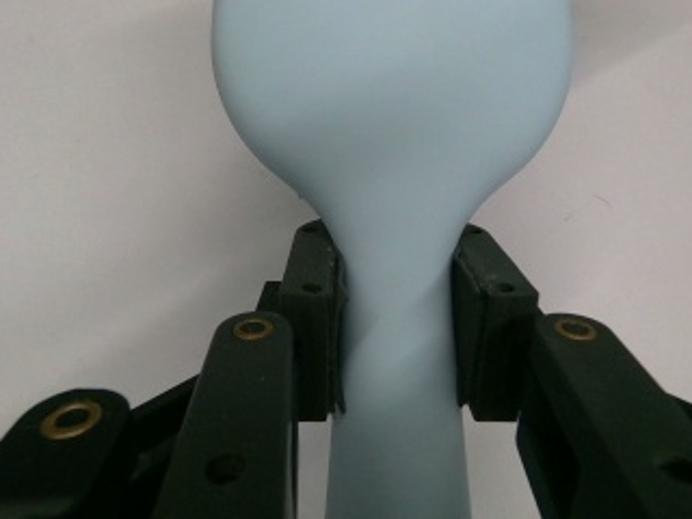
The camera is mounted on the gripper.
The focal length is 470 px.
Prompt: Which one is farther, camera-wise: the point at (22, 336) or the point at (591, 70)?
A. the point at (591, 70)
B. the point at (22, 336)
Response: A

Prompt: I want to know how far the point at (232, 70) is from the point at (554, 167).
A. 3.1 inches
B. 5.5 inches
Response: B

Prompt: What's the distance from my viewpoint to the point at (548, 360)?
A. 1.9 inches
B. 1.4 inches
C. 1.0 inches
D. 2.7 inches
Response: D

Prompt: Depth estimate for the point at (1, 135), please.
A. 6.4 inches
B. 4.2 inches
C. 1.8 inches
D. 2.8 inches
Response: A

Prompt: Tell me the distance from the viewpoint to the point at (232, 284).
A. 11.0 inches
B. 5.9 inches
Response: B

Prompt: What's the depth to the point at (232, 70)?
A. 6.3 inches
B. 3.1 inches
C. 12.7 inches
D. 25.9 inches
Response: B

